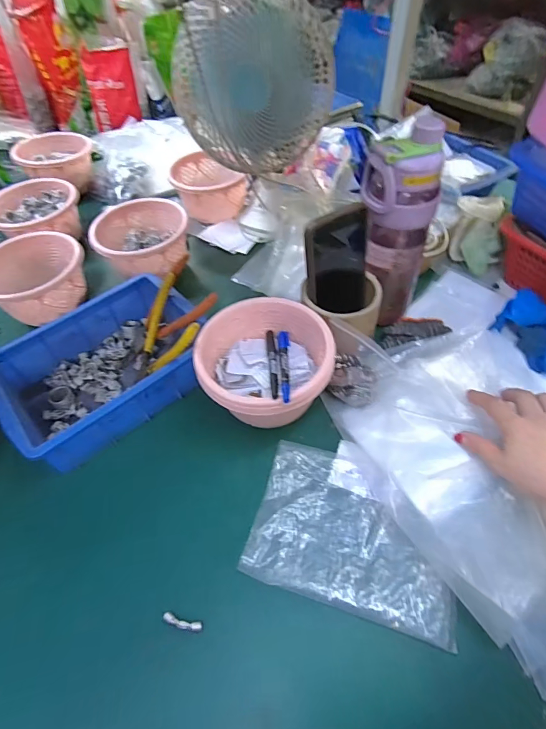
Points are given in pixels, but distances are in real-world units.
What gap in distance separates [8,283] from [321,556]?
59.1cm

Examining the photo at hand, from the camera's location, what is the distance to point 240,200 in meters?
0.73

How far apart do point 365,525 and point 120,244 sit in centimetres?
57.6

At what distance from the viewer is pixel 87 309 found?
53.0 centimetres

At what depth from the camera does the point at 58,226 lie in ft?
2.19

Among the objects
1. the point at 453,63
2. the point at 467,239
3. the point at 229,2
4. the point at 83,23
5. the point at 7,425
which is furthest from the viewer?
the point at 83,23

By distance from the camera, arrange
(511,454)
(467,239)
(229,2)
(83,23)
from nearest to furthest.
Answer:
1. (511,454)
2. (229,2)
3. (467,239)
4. (83,23)

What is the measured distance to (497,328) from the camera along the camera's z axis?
0.54 meters

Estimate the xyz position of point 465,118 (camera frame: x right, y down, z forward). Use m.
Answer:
(0.927, -1.183, 1.914)

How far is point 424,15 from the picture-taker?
6.410 ft

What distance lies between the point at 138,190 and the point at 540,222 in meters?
0.70

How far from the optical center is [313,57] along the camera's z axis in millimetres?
523

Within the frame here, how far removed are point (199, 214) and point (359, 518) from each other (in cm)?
60.1

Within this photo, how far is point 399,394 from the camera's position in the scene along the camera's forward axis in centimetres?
47.0

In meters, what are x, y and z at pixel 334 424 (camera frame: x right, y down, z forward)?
(0.074, 0.071, 0.476)

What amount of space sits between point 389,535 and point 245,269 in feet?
1.50

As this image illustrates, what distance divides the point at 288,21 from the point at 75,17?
2302mm

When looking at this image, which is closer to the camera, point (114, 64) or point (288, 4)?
point (288, 4)

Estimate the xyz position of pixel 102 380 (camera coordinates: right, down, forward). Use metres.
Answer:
(-0.225, 0.021, 0.524)

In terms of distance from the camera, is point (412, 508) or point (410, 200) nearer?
point (412, 508)

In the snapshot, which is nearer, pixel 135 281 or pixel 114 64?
pixel 135 281

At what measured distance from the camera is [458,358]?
494mm

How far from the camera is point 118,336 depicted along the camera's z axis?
0.57m
